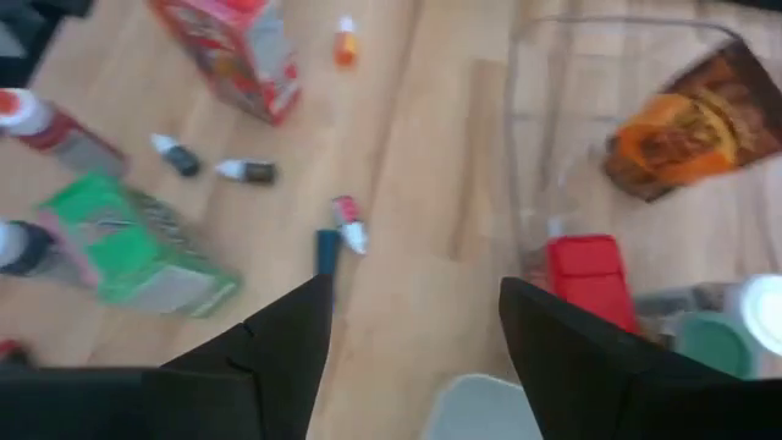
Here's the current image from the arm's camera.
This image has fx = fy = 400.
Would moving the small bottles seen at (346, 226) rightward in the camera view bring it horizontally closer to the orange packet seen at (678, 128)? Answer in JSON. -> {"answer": "yes"}
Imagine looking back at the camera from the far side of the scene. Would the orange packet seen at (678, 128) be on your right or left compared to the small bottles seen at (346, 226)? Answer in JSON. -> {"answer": "left"}
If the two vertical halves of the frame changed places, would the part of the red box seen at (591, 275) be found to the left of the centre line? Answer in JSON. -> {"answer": "yes"}
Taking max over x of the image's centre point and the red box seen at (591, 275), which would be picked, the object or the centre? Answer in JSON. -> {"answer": "the object"}
